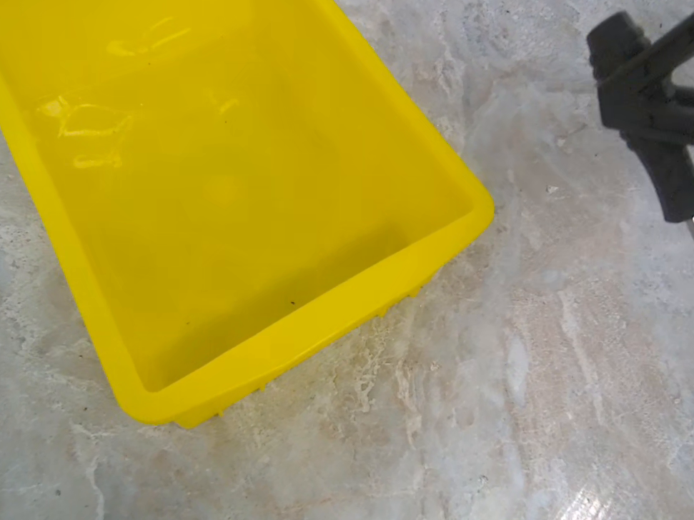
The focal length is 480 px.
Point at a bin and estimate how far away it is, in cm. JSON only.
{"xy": [482, 204], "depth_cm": 22.4}
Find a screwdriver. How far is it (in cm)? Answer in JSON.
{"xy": [675, 183], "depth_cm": 17.3}
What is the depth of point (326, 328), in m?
0.193
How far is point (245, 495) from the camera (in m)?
0.232
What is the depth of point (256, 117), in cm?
31.6
